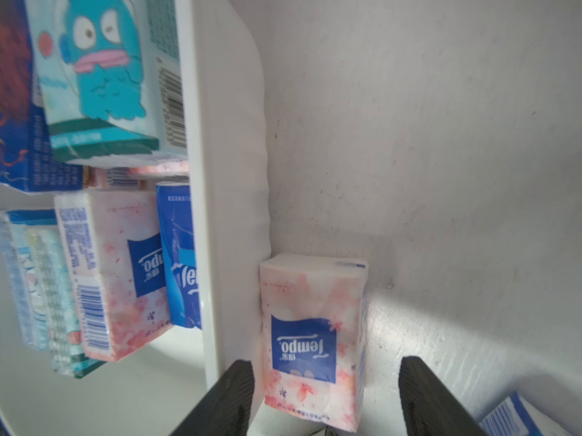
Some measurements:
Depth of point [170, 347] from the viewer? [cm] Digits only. 17.7
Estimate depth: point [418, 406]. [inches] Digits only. 2.5
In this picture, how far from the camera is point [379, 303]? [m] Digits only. 0.125
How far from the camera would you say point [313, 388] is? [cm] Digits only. 11.2
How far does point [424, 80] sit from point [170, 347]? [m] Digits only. 0.216
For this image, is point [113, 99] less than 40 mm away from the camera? No.
